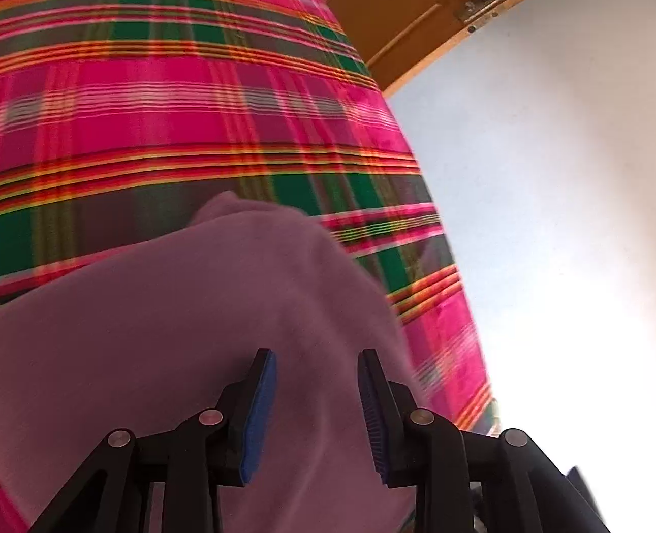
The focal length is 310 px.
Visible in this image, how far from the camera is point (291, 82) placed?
10.71 inches

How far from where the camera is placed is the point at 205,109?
0.670ft

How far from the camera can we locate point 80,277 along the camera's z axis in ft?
0.303

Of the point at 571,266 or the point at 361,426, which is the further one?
the point at 571,266

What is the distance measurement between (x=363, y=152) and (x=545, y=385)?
1.189m

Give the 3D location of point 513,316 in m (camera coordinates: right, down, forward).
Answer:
(0.691, 0.180, 1.011)

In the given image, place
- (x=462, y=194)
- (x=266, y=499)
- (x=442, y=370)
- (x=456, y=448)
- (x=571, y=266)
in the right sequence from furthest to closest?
(x=462, y=194), (x=571, y=266), (x=442, y=370), (x=266, y=499), (x=456, y=448)

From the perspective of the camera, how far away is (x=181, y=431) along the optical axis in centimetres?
6.8

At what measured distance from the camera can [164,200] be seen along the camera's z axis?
0.169m

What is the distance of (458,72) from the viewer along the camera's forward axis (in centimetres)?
92.5

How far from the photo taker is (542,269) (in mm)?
894

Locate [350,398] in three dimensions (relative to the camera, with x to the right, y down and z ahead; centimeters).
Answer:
(1.2, 6.6, 14.7)

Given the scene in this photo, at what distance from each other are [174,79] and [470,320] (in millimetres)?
381

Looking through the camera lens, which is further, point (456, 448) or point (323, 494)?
point (323, 494)

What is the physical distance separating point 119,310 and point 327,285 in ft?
0.332

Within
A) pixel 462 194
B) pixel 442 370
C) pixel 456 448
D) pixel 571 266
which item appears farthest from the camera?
pixel 462 194

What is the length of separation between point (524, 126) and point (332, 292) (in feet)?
3.421

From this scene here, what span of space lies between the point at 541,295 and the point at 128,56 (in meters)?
1.206

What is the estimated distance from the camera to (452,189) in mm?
1080

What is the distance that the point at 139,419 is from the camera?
97 millimetres

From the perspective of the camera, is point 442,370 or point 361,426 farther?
point 442,370

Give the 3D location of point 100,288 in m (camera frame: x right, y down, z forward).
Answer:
(-0.087, 0.008, 0.097)

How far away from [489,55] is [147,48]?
3.653ft
